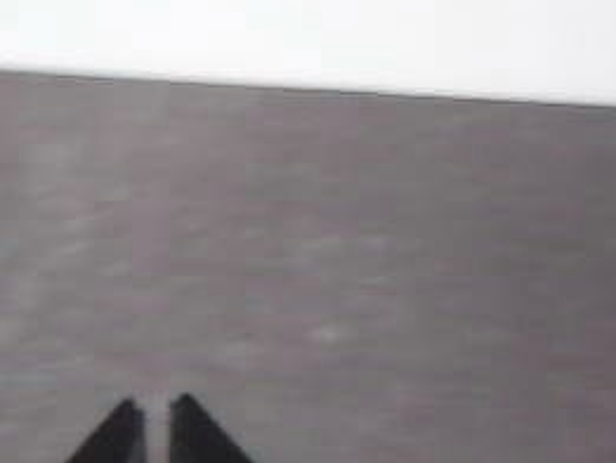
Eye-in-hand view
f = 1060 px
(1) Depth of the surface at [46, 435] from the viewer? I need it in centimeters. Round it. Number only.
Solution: 45
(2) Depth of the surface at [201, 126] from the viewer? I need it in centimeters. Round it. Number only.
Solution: 71
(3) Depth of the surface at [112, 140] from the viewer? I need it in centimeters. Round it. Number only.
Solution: 69
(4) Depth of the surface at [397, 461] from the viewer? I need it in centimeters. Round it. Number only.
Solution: 46
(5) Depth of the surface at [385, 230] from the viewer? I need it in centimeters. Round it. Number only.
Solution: 61
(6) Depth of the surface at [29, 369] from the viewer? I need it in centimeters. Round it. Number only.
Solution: 49
